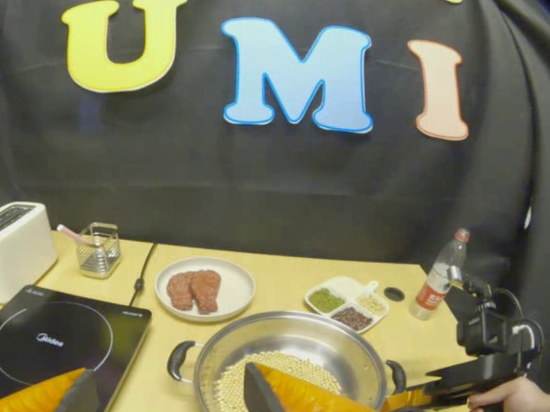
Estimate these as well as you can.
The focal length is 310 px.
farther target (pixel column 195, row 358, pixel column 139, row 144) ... pixel column 139, row 144
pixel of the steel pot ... column 299, row 343
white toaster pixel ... column 5, row 247
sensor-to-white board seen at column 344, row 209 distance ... can't see any white board
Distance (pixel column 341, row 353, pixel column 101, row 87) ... 86.9 centimetres
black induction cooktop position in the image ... column 39, row 343
